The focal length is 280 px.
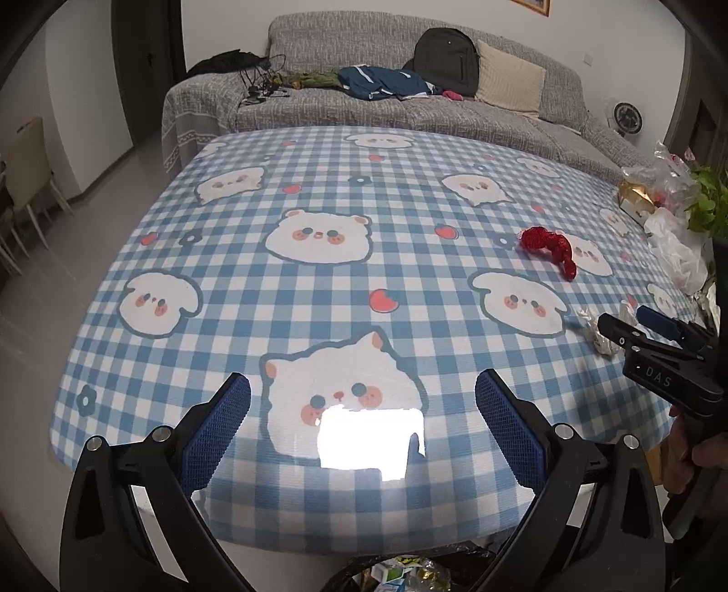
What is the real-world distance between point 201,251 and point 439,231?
0.812 feet

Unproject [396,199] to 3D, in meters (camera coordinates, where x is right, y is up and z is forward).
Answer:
(0.041, 0.116, 0.313)

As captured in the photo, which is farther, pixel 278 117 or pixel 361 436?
pixel 278 117

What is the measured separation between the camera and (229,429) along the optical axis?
8.7 centimetres

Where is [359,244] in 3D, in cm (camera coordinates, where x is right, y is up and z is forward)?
(-0.2, 5.1, 25.9)

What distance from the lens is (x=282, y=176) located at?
340 millimetres

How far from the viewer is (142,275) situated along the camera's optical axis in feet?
0.74

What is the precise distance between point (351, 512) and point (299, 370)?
0.10 meters

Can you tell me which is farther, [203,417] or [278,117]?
[278,117]

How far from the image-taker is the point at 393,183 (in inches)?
13.27

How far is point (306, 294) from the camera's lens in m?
0.22

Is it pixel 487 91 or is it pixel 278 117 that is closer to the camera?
pixel 278 117

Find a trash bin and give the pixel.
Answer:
(410, 576)

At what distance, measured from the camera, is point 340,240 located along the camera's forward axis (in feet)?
0.86

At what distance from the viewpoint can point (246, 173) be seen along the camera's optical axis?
0.35 meters

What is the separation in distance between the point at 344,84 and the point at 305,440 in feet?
3.88

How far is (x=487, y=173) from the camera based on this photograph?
15.28 inches

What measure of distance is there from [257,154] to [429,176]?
0.27m
